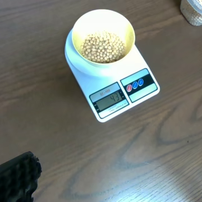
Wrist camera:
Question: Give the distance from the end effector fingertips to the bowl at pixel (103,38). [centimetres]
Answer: 33.2cm, roughly.

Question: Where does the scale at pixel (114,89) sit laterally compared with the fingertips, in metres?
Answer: 0.027m to the left, more or less.

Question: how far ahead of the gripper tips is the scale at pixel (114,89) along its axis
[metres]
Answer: 0.283m from the fingertips.

